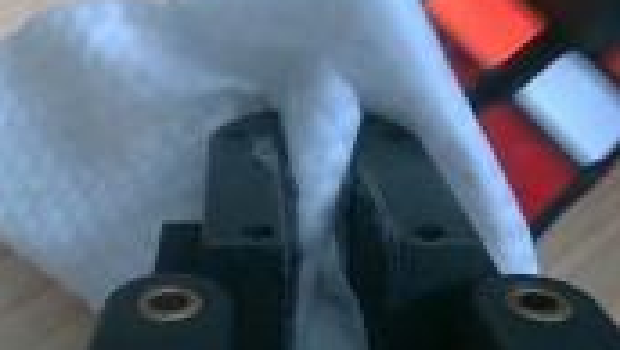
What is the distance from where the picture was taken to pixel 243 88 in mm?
96

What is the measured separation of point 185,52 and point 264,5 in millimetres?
13

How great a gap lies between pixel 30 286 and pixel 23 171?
0.037 metres

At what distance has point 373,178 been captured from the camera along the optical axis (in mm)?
83

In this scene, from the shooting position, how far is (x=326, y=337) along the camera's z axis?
0.087 m

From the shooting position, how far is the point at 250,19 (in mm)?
91

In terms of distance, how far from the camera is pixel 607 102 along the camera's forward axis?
0.383ft

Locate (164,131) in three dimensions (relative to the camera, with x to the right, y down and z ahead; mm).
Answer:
(-19, -5, 98)

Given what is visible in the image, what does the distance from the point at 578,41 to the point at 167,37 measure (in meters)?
0.060

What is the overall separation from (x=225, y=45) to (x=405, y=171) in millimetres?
27

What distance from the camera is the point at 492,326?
2.64 inches

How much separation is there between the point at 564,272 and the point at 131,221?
0.106 meters

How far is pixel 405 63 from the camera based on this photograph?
8.3 cm

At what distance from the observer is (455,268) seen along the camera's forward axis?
75 mm

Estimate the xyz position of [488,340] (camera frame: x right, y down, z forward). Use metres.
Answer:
(0.015, 0.014, 0.067)

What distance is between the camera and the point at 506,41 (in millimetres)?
118

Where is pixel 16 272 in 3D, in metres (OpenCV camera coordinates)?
(-0.052, 0.017, 0.133)
